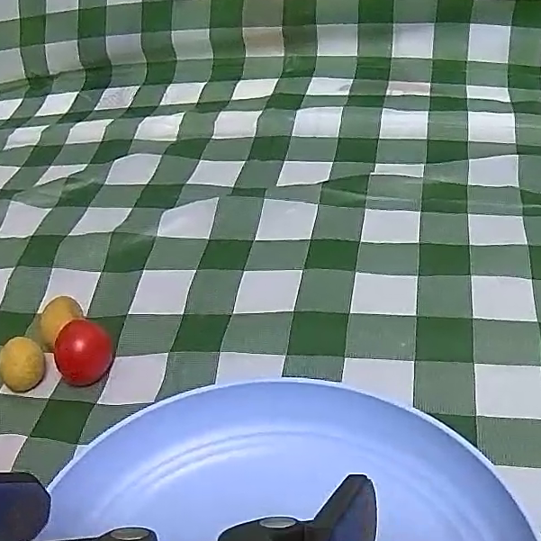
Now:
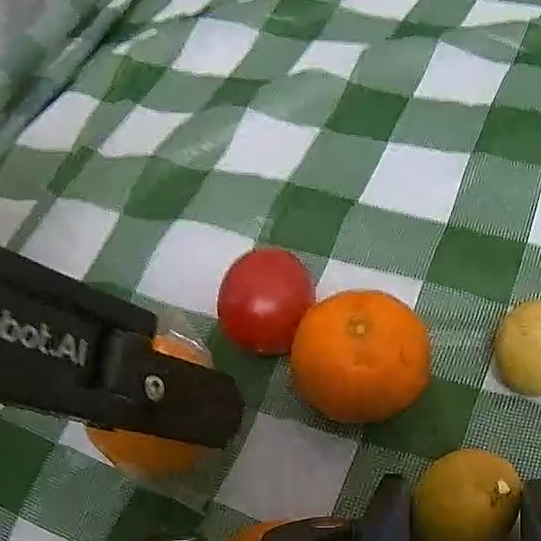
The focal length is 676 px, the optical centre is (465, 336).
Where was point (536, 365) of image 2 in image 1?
[13, 370]
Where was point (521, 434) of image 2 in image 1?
[11, 411]
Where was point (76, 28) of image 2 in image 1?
out of view
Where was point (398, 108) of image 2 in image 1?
out of view
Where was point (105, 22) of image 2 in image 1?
out of view
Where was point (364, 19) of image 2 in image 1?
out of view
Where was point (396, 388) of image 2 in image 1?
out of view
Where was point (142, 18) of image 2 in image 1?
out of view
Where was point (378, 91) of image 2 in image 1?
out of view
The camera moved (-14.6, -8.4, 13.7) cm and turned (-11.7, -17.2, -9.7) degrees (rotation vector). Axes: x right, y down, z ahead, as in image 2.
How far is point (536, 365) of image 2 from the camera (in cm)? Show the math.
Same point in image 1: (13, 370)
Lens distortion: too large to triangulate
Depth by eye: about 18.8 cm
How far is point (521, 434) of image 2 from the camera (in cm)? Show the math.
Same point in image 1: (11, 411)
Lens distortion: too large to triangulate
Depth by eye: about 19.0 cm
